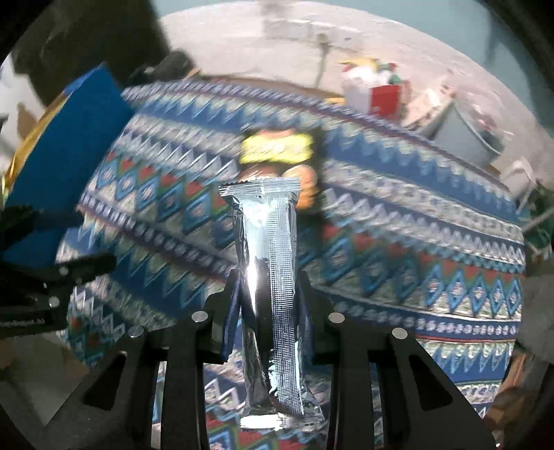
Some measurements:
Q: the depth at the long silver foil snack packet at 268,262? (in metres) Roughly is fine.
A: 0.11m
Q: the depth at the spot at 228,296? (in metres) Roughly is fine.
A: 0.09m
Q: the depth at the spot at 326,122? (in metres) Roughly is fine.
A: 0.22m
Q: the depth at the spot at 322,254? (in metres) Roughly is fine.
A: 0.19m
